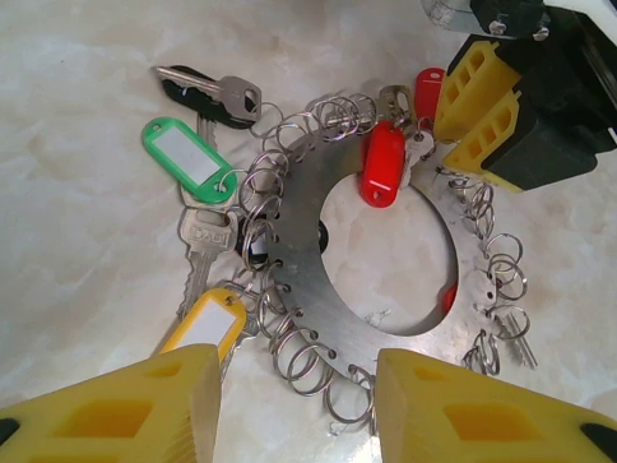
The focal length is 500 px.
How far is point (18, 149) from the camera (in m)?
0.196
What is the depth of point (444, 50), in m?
0.344
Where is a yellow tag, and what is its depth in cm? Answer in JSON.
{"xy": [217, 318], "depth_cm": 20.4}
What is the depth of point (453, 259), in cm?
27.8
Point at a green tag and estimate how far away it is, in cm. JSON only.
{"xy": [171, 142], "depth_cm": 22.3}
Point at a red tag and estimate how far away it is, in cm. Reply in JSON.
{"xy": [386, 146], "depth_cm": 27.1}
